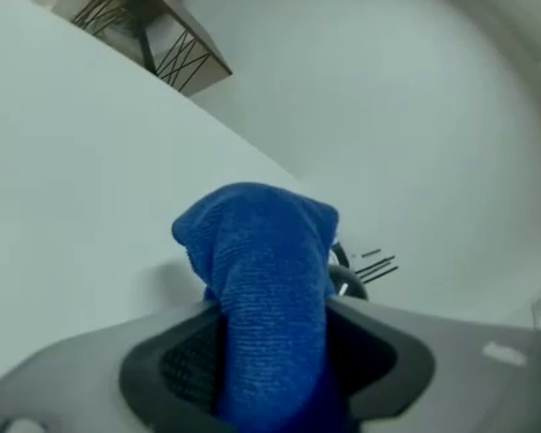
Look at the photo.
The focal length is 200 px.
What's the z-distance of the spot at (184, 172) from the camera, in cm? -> 20.6
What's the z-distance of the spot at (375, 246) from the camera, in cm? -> 96.3
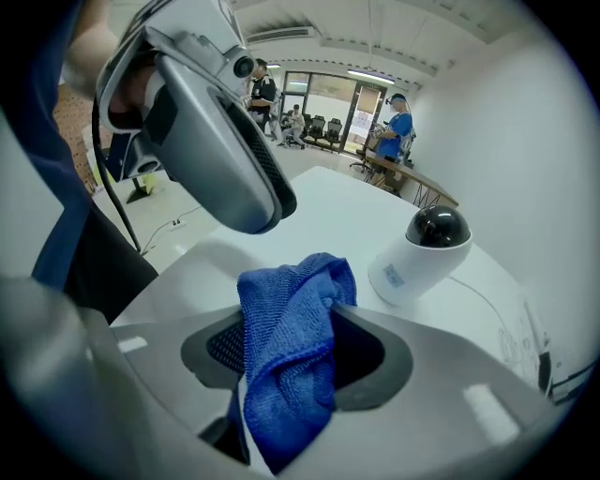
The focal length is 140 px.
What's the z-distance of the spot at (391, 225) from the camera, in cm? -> 25.8
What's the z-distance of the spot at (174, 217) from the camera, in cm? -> 127.6
